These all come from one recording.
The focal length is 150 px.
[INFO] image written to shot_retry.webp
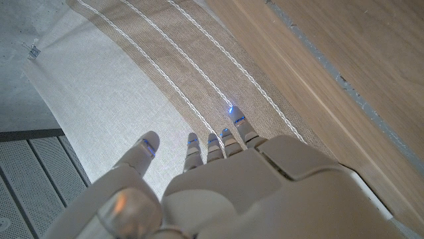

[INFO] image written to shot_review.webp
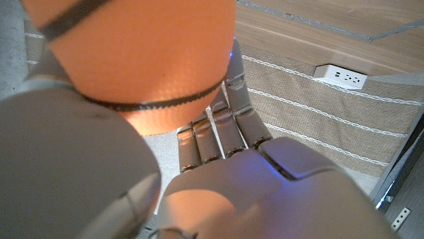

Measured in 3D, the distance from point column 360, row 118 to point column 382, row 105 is 77 millimeters.
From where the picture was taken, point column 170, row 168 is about 684 millimeters away.
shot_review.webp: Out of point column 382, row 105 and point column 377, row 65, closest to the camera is point column 377, row 65.
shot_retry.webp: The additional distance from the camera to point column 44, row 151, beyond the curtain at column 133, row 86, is 550 millimeters.
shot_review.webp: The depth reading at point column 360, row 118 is 553 millimeters.
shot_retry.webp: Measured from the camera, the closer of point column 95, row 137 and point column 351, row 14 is point column 351, row 14.
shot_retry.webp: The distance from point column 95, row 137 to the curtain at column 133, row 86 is 271 millimeters.
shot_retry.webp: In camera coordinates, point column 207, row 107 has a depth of 537 millimeters.
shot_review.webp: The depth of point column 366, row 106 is 543 millimeters.
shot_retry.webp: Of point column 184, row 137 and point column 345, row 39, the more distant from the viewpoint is point column 184, row 137.
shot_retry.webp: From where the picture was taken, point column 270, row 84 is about 498 millimeters away.
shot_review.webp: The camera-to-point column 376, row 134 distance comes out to 553 millimeters.
